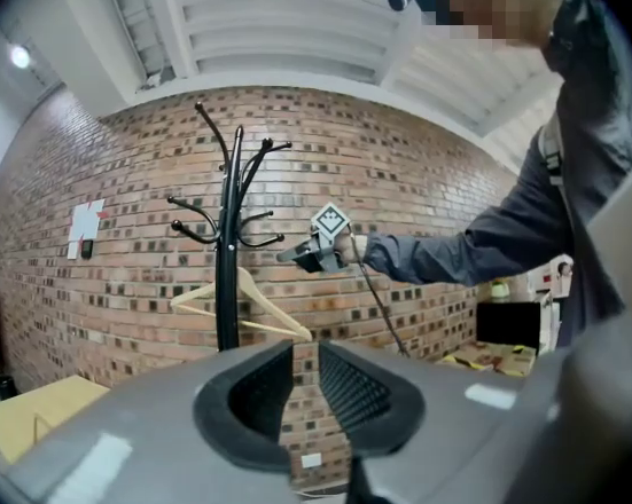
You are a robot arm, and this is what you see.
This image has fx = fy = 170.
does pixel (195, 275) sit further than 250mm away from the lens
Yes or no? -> yes
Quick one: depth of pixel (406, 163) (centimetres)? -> 87.4cm
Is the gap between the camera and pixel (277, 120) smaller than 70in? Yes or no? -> yes
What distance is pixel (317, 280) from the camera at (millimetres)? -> 637mm
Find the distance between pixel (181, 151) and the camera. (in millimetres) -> 642mm
